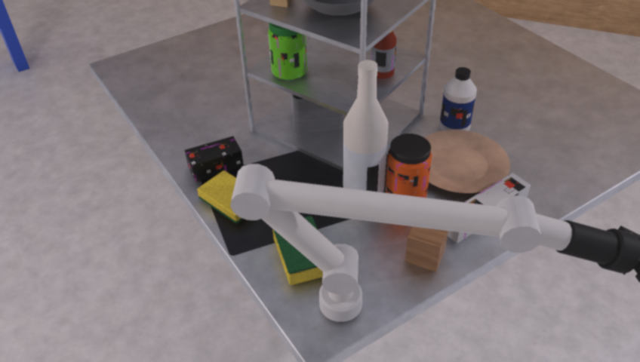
Prompt: depth from camera for the bottle at pixel (365, 136)
Response: 1.023 m

Prompt: Estimate the real-world distance between the plate at pixel (466, 161) and the surface at (170, 311).
Response: 1.248 m

Prompt: Would you say the box at pixel (213, 158) or the surface at (133, 244) is farther from the camera?
Response: the surface at (133, 244)

Prompt: From the camera, how far is the surface at (358, 9)?
Response: 1.081 m

Prompt: Distance of the plate at pixel (466, 161) from the lens?
Response: 1.249 m

